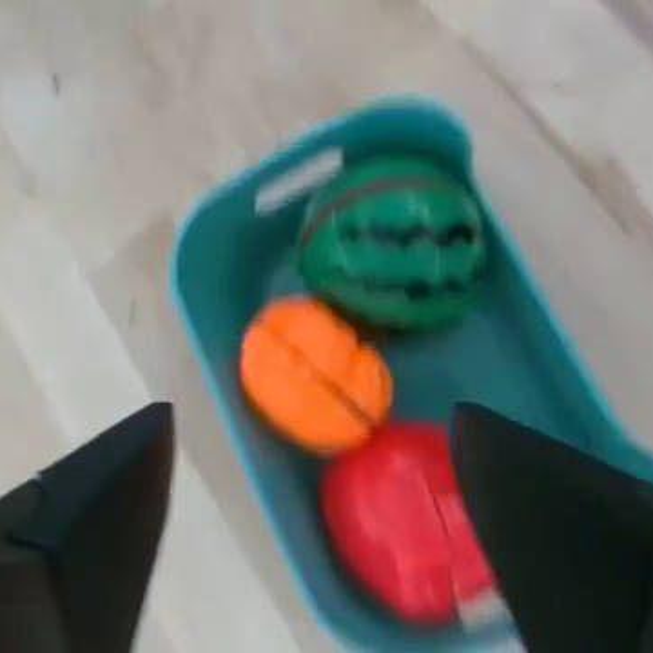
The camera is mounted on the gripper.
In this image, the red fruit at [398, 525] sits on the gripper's right.
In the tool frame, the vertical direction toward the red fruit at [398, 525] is down.
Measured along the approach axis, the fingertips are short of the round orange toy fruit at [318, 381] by 6.6 centimetres.
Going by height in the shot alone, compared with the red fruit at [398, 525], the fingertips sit higher.
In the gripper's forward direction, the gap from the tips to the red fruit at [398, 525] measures 4.4 centimetres.
